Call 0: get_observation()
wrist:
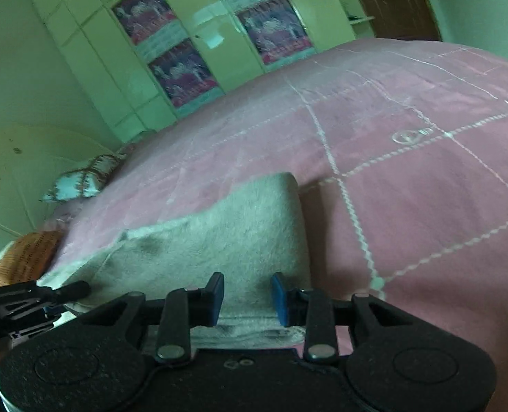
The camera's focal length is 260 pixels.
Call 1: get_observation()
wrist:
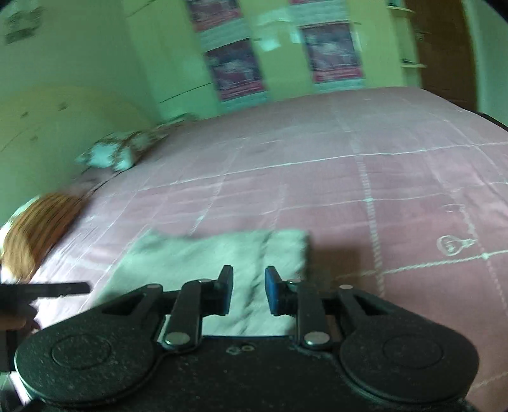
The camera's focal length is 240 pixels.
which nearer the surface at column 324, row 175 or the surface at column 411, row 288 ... The surface at column 411, row 288.
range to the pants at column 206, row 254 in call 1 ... 26.7 cm.
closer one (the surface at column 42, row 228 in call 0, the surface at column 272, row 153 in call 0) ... The surface at column 272, row 153 in call 0.
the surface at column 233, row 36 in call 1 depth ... 139.4 cm.
